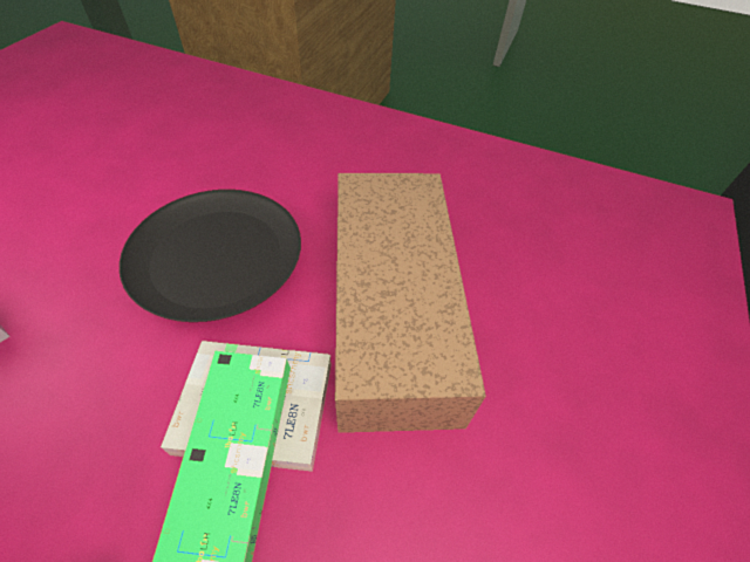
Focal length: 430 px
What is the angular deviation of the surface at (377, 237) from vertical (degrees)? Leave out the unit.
90

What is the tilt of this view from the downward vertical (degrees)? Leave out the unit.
37

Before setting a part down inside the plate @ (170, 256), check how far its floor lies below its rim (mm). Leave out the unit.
14

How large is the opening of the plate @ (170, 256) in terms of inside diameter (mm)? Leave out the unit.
178

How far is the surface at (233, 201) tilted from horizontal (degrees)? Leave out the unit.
26

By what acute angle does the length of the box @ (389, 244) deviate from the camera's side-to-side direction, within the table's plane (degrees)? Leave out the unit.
88

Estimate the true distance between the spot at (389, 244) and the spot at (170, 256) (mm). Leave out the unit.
238

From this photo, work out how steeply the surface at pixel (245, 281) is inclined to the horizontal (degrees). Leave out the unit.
0

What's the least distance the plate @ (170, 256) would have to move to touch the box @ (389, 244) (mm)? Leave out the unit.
40

